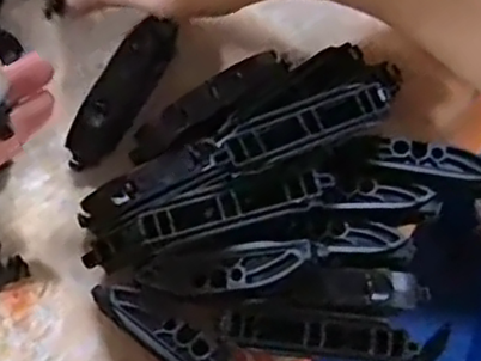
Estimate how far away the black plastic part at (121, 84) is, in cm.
34.6
